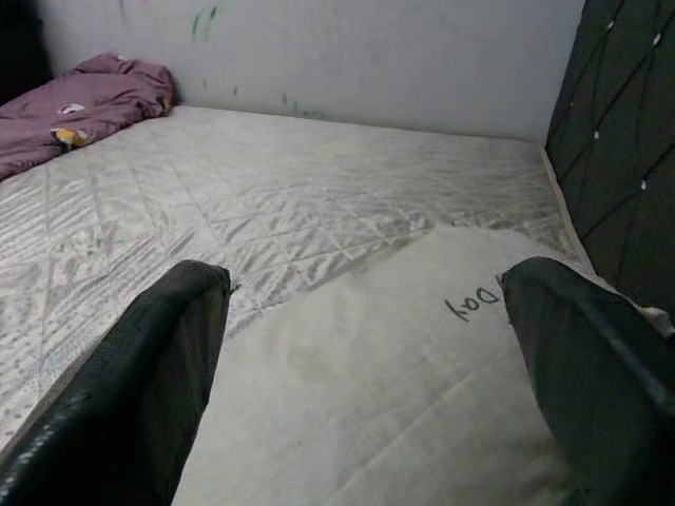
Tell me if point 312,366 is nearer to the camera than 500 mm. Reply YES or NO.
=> YES
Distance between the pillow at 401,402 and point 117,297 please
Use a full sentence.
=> In the real scene, the pillow at 401,402 and point 117,297 are separated by 51.1 cm, point to point.
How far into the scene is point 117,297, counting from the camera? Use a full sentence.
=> Point 117,297 lies at roughly 65.7 cm from the camera.
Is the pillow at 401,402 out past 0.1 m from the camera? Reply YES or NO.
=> YES
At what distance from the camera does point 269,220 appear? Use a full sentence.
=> Point 269,220 has a depth from the camera of 85.4 cm.
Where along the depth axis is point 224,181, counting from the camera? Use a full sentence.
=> Relative to the camera, point 224,181 sits at a depth of 100.1 cm.
